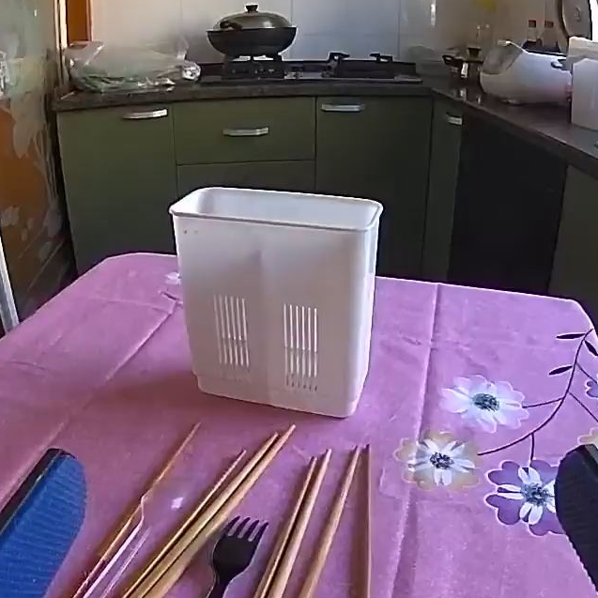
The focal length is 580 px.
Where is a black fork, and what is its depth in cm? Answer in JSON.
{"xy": [232, 558], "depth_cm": 30.8}
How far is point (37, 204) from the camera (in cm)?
165.6
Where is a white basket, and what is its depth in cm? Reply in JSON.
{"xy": [279, 269], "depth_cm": 39.0}
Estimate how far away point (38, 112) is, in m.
1.642
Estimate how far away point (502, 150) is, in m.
1.370
